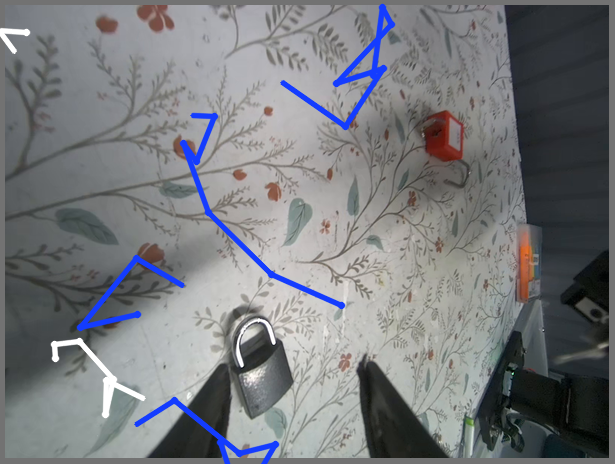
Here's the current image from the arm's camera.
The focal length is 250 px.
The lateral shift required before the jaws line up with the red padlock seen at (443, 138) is 0.158 metres to the right.
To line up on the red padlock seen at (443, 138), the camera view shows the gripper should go up.
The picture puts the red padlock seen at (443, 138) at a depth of 0.266 metres.
